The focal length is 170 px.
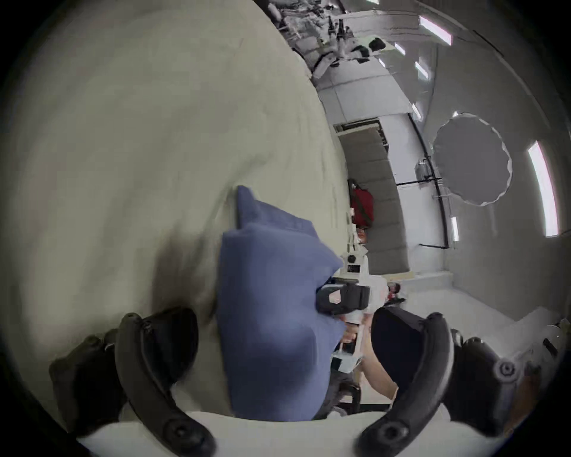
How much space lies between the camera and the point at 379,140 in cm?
105.9

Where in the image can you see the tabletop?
(139, 124)

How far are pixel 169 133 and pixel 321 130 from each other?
1.879ft

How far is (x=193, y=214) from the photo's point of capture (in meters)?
0.083

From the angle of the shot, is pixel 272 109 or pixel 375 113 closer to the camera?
pixel 272 109

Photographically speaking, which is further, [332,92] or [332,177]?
[332,92]

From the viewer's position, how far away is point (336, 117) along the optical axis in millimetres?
2397

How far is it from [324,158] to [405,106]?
9.701 ft

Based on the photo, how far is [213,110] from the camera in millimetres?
94

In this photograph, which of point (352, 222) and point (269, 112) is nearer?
point (269, 112)

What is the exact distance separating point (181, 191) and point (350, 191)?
3.435 feet

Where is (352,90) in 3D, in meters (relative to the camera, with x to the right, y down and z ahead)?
(1.196, -2.497, 2.231)

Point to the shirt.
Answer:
[271, 309]

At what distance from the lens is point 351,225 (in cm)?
89.6

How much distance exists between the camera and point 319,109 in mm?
649

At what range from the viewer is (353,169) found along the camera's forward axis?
112.0cm

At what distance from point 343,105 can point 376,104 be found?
0.583 metres

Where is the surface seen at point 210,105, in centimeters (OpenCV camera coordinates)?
(-5.3, -8.7, 9.1)

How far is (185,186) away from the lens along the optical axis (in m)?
0.078
